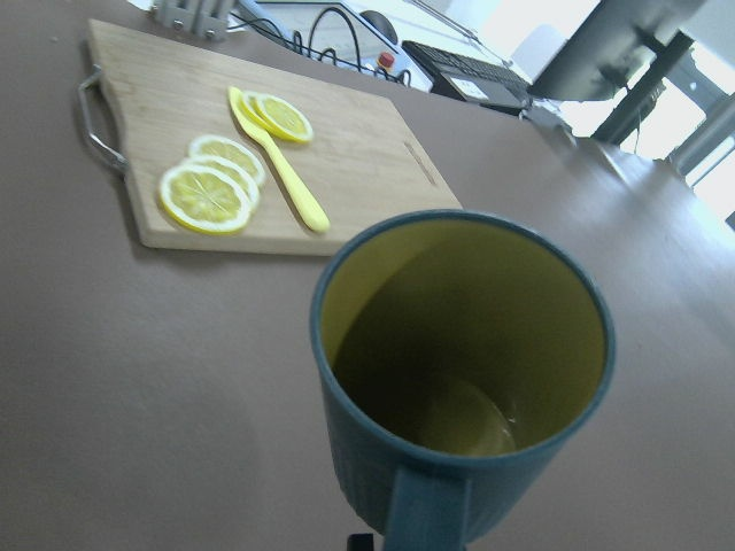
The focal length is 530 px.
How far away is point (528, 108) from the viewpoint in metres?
1.14

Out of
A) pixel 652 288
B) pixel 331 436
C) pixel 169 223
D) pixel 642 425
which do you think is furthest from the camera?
pixel 652 288

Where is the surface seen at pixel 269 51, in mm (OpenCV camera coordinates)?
(-108, -250, 585)

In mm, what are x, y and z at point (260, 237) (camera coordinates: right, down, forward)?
(-75, -29, 371)

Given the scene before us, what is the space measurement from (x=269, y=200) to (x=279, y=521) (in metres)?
0.23

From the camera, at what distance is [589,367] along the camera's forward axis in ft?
0.43

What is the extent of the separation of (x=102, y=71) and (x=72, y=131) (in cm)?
6.5

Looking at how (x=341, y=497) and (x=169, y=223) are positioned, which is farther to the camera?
(x=169, y=223)

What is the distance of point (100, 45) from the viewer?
1.388 ft

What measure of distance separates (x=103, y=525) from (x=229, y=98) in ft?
1.16

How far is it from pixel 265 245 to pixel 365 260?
24.6cm

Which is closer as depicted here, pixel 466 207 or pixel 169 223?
pixel 169 223

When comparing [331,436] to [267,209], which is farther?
[267,209]

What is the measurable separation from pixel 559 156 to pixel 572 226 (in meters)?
0.22

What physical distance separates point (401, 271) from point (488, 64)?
1.34 metres

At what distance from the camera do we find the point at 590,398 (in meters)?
0.12

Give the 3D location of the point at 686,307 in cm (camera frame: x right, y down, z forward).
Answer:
(44.2, 3.9, 74.1)

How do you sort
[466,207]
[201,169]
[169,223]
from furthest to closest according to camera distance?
[466,207], [201,169], [169,223]

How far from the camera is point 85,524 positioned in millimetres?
224

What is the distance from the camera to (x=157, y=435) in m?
0.26

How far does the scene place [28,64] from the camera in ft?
1.28

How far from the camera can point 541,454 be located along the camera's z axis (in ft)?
0.34

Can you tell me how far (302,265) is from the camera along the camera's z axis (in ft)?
1.31
